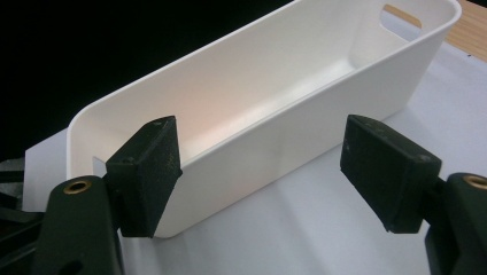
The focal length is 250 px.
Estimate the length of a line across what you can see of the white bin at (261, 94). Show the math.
Actual size ≈ 12.5 cm
Opposite edges: (231, 33), (302, 163)
Size in pixels = √((302 - 231)² + (163 - 33)²) = 148 px
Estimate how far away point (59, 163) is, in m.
0.307
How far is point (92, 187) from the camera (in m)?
0.068
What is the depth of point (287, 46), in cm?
23.7
